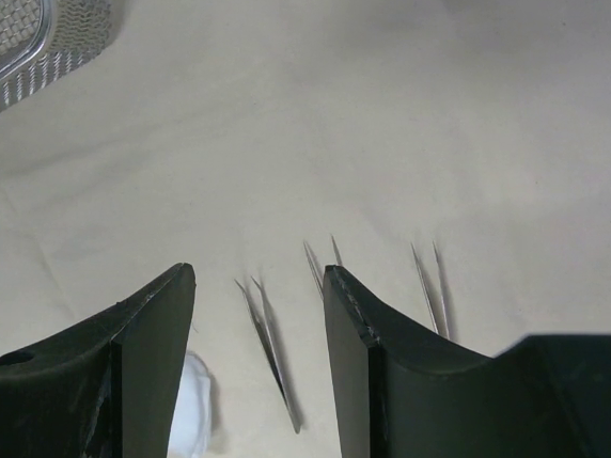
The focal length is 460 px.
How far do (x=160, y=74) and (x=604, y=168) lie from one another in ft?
0.797

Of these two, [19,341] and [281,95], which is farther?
[19,341]

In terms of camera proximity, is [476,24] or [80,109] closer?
[476,24]

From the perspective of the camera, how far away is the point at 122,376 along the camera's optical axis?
0.079 m

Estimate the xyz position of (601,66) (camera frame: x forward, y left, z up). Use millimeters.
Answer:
(225, -140, 77)

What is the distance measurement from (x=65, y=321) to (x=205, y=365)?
0.366ft

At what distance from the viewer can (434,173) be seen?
25.5 centimetres

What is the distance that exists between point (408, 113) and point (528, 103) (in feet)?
0.190

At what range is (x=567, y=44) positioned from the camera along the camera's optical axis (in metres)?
0.225

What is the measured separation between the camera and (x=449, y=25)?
23.1cm

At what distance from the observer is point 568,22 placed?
22.2cm

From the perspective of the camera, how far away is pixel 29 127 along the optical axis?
28.9cm

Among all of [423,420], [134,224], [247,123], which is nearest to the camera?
[423,420]

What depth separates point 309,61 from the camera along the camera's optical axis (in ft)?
0.812

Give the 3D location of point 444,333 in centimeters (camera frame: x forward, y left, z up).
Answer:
(28.2, -8.2, -6.2)

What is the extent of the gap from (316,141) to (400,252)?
80 mm

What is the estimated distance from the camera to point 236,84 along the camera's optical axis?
0.258 metres

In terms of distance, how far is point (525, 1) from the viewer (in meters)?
0.222

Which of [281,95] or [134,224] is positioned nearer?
[281,95]

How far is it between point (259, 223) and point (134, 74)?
0.381 ft

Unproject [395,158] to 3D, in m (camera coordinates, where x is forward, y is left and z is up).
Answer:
(0.256, -0.049, 0.039)

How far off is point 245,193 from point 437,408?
23.7cm

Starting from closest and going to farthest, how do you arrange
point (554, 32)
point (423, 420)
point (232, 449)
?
point (423, 420) < point (554, 32) < point (232, 449)
